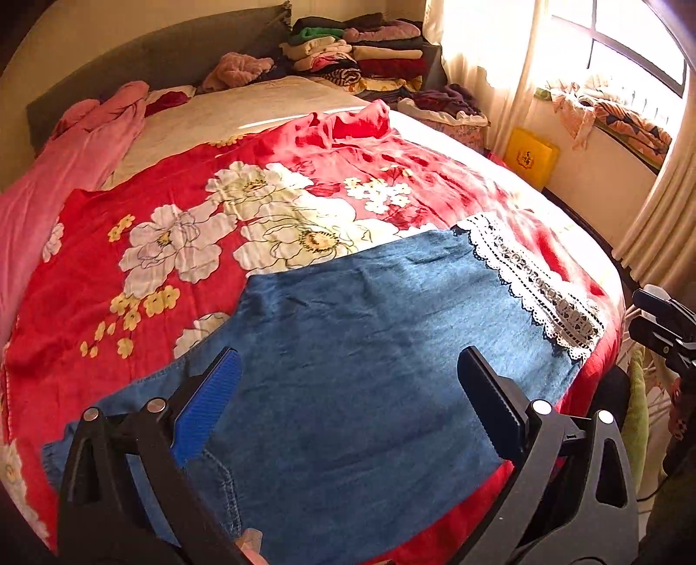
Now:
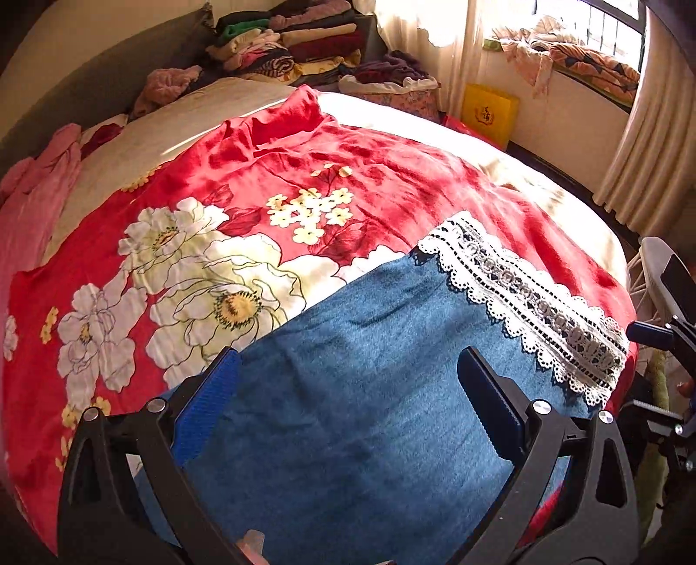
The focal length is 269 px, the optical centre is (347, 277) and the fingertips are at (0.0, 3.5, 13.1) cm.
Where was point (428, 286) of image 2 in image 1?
[460, 250]
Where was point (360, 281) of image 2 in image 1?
[415, 237]
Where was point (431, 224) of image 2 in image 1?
[466, 217]
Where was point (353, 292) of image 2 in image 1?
[410, 242]
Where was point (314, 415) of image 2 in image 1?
[374, 310]
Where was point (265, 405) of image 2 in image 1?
[337, 299]
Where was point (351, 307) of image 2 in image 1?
[407, 250]
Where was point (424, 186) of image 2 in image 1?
[464, 193]
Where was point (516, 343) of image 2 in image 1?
[518, 301]
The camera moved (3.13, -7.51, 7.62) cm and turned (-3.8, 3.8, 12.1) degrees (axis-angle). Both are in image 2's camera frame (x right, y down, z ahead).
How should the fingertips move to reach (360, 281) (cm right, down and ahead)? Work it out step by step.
In image 1: (415, 237)
Lens distortion: small
Corrected for the turn = (415, 237) rotated by (3.8, -3.8, -12.1) degrees = (386, 208)
Disparity in y = 208 − 281 = -73 px
Pixels from centre = 208 − 277 = -69 px
Depth = (focal length × move down − pixels from centre × move ahead) / disparity = (269 × (-7.51) − (-69) × 7.62) / (-73) = (-2020.19 − (-525.78)) / (-73) = -1494.41 / (-73) = 20.5 cm
Right of the camera = (x − centre x) × depth / focal length = (360 − 347) × 20.5 / 269 = 1.0 cm
Down from the camera = (y − centre y) × depth / focal length = (281 − 277) × 20.5 / 269 = 0.3 cm
Offset = (right, down, depth) − fingertips = (1.0, 0.3, 20.5) − (0.0, 3.5, 13.1) = (1.0, -3.2, 7.4) cm
Would the fingertips close on that exact spot? no
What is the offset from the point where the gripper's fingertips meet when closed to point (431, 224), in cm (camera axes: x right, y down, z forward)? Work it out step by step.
In image 1: (466, 217)
Lens distortion: too large to triangulate
Estimated depth ≈ 24.2 cm
Right of the camera ≈ 7.9 cm
Down from the camera ≈ -5.0 cm
Offset = (right, down, depth) − fingertips = (7.9, -5.0, 24.2) − (0.0, 3.5, 13.1) = (7.9, -8.5, 11.1) cm
Would the fingertips close on that exact spot? no
